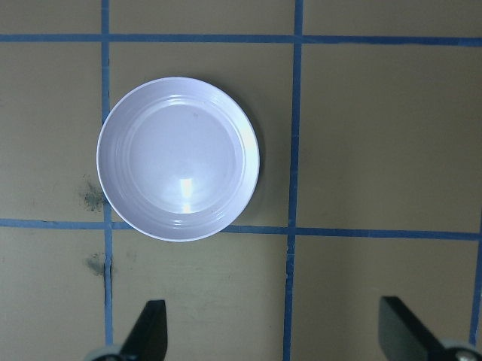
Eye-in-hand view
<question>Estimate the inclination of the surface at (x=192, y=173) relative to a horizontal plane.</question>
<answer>0 degrees</answer>
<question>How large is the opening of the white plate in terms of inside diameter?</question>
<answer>19 cm</answer>
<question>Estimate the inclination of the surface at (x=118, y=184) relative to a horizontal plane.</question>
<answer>36 degrees</answer>
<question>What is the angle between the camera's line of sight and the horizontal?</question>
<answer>83 degrees</answer>
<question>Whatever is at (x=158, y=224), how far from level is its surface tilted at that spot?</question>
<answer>39 degrees</answer>
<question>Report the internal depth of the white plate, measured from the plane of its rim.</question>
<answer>2 cm</answer>
